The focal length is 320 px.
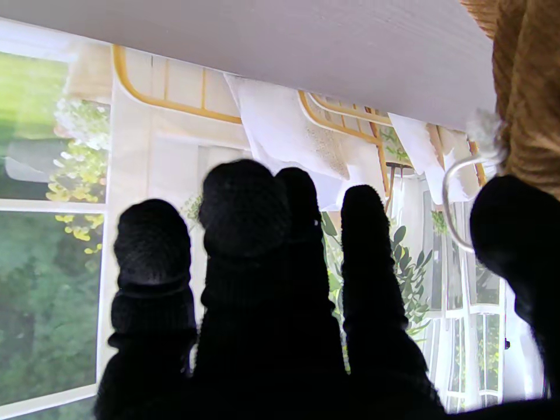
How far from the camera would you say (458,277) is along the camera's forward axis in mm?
805

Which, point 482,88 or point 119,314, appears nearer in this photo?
point 119,314

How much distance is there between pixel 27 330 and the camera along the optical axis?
345 mm

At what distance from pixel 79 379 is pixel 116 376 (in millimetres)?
371

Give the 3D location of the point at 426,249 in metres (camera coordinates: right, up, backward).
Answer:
(0.340, -0.092, -0.738)

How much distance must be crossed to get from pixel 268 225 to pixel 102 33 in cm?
42.2

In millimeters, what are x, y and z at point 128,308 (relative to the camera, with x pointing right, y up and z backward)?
(-42, -27, -89)

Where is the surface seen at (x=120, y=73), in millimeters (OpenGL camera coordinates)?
(-203, 174, -403)

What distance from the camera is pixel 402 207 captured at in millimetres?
691

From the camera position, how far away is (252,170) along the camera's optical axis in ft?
0.210

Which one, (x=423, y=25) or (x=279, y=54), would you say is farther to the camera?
(x=279, y=54)

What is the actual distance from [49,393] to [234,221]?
42.9cm

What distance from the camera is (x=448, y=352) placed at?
2.568 ft

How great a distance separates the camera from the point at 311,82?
0.483 meters

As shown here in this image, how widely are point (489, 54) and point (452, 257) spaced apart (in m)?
0.542

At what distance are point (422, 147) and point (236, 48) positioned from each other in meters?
0.500

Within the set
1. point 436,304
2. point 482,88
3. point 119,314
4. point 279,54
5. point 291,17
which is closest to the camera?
point 119,314

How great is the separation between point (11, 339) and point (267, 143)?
0.397 metres

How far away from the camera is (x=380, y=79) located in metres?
0.464

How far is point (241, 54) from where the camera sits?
40.6cm

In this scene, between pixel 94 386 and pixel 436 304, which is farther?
pixel 436 304

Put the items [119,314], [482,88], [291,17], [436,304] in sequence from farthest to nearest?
[436,304]
[482,88]
[291,17]
[119,314]

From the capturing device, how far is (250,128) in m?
0.492
